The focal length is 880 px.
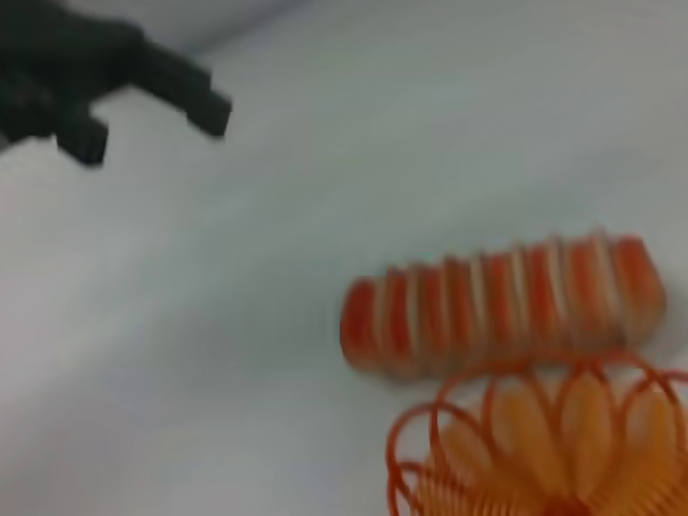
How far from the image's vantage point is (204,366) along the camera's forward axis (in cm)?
48.5

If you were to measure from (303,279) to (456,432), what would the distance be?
17.9 cm

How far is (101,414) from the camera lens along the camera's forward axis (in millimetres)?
484

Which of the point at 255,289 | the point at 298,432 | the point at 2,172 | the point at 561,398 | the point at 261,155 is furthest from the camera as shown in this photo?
the point at 2,172

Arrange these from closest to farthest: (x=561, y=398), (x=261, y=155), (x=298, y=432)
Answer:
(x=561, y=398), (x=298, y=432), (x=261, y=155)

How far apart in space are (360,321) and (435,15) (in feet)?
1.304

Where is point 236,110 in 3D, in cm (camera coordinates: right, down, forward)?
(-8.8, -12.2, 72.7)

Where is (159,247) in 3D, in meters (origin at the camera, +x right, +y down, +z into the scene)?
(-0.125, -0.007, 0.600)

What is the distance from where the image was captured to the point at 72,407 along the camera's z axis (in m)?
0.497

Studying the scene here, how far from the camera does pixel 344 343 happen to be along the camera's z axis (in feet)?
1.395

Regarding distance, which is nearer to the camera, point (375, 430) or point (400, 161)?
point (375, 430)

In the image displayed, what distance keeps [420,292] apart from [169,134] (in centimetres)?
38.9

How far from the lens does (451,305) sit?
40.3 centimetres

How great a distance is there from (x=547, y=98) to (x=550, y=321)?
0.236 metres

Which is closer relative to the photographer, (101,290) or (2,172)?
(101,290)

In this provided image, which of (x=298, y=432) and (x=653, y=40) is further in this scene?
(x=653, y=40)

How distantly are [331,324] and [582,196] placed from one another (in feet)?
0.507

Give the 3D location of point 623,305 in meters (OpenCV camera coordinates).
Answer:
(0.119, 0.020, 0.379)

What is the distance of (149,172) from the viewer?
0.693 m

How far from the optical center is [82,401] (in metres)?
0.497

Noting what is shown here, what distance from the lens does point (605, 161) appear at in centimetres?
50.3

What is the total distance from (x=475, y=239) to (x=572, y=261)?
0.325ft

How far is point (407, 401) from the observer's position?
413mm
